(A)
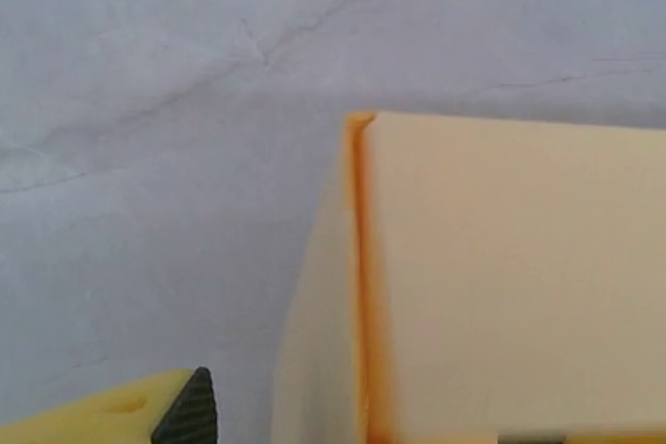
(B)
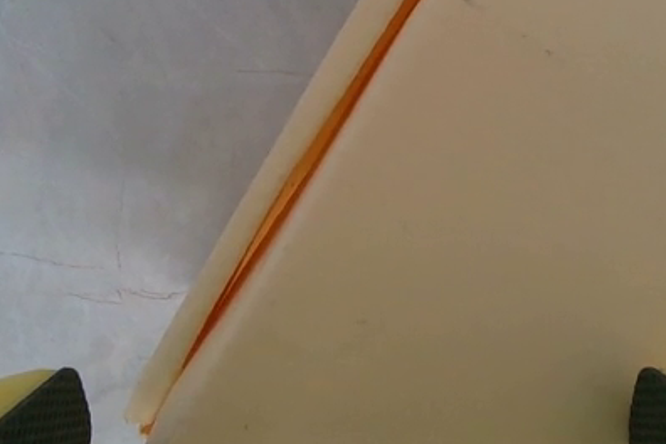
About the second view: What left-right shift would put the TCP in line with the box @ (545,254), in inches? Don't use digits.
right one inch
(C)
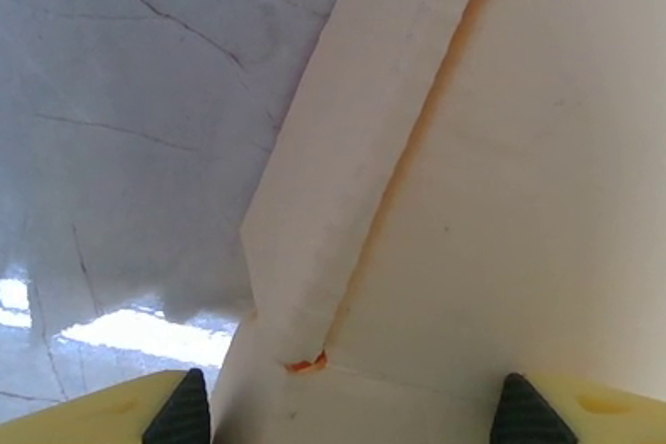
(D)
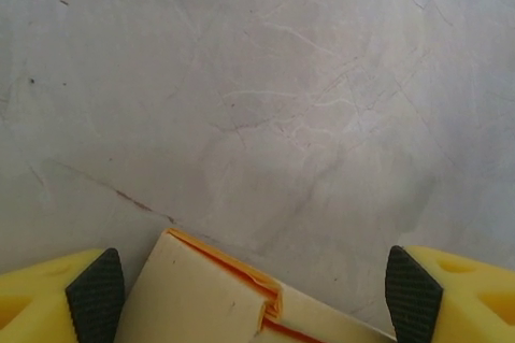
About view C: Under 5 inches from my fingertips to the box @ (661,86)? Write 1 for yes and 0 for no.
1
